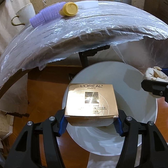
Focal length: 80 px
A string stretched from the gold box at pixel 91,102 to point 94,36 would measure 2.9 inches.
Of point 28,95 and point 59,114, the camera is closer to point 59,114.
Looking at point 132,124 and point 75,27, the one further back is point 75,27.
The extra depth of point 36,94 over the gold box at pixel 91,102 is 40.7 inches.
